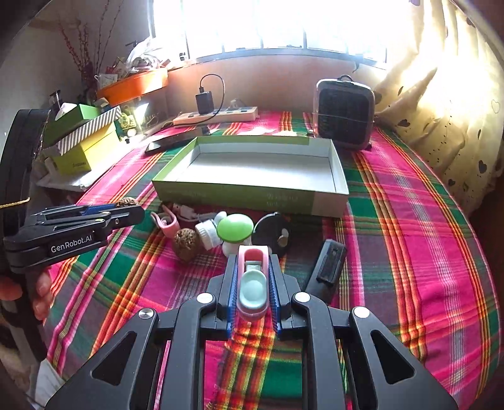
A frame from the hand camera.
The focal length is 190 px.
The side of the image the green cap at (235, 228) must move toward to reach the small heater is the right.
Along the image's vertical axis, the green cap at (235, 228) is displaced from the small heater in this direction: down.
the small heater is the destination; in depth from the camera, the green cap at (235, 228) goes farther
